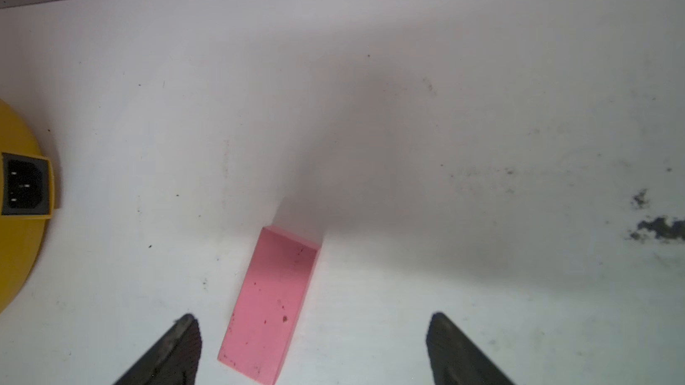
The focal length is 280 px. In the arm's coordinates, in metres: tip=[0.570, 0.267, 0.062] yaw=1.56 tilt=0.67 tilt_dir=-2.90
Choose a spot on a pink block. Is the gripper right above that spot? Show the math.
Pink block: at (267, 309)
Going straight down, the gripper lands at: (333, 296)
Offset right in the image ≈ -0.029 m
Offset up in the image ≈ -0.003 m
Image right, in the arm's axes = (cos(yaw), sin(yaw)) = (cos(1.56), sin(1.56)) = (0.011, 1.000)
Image up, in the arm's axes = (-sin(yaw), cos(yaw)) = (-1.000, 0.011)
Move = offset right · image right + offset up · image up = -0.029 · (0.011, 1.000) + (-0.003) · (-1.000, 0.011) = (0.003, -0.029) m
Goal = tip + move = (0.570, 0.267) + (0.003, -0.029) = (0.573, 0.238) m
Length of the move = √(0.003² + (-0.029)²) = 0.029 m
Lined up (within 0.02 m)? 0.029 ≥ 0.02, so no
